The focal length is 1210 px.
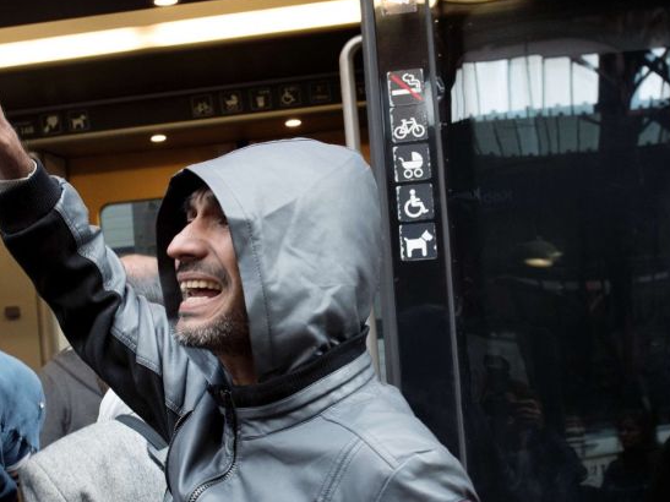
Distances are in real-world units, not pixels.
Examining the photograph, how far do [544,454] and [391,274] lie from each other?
20.9 inches

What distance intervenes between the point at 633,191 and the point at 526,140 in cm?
27

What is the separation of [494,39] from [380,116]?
324 mm

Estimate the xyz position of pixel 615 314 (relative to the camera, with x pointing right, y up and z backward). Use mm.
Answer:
(631, -141, -2803)

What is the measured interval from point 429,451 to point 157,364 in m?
0.62

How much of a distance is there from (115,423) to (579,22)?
1437 mm

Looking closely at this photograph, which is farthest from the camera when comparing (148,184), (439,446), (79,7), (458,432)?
(148,184)

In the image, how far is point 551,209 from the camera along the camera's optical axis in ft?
9.27

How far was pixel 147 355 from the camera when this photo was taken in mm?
2074

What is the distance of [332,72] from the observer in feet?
20.2

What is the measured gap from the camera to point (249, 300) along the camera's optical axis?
175 cm

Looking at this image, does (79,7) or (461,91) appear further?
(79,7)

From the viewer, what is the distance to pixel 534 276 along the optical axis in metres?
2.81

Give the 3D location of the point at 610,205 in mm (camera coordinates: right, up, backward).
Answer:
(627, 106, -2821)

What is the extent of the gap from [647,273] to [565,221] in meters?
0.22

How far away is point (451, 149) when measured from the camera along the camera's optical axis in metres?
2.84

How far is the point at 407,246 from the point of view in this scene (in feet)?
9.19

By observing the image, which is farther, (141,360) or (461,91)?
(461,91)

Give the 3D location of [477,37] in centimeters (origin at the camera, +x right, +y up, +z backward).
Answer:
(33, 50, -287)

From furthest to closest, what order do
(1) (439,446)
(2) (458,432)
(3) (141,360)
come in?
(2) (458,432) → (3) (141,360) → (1) (439,446)

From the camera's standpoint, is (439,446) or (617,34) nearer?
(439,446)

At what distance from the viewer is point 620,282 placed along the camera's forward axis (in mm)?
2807

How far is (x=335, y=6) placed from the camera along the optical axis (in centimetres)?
523
